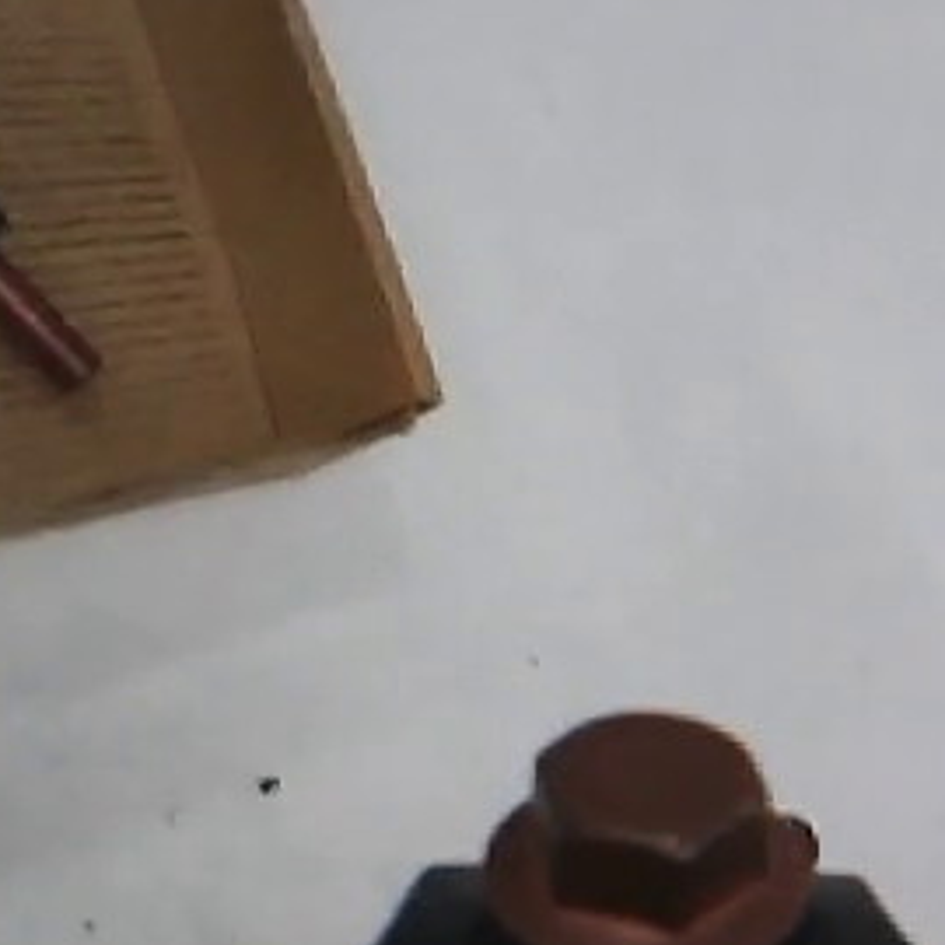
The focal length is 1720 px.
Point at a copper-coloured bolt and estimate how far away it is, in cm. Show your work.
Position in the image: (649, 866)
Endpoints: (534, 795), (794, 925)
Span in the image = √((794 − 534)² + (925 − 795)²) = 291 px
Real span ≈ 1.7 cm
Distance = focal length × real span ÷ span in the image = 1720 × 1.7 ÷ 291 = 10.0 cm
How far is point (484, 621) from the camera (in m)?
0.36
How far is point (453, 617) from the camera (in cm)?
35.2
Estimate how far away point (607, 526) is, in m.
0.39
